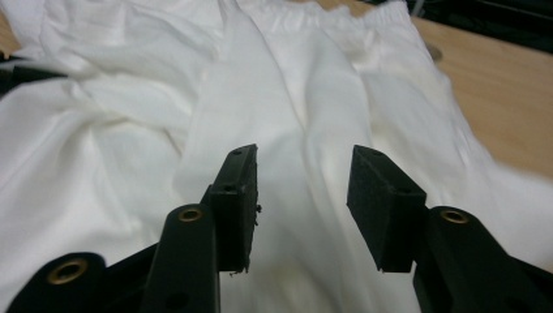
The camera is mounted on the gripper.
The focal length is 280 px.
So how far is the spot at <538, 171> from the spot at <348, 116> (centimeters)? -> 17.2 cm
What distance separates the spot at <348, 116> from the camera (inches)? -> 10.6 in
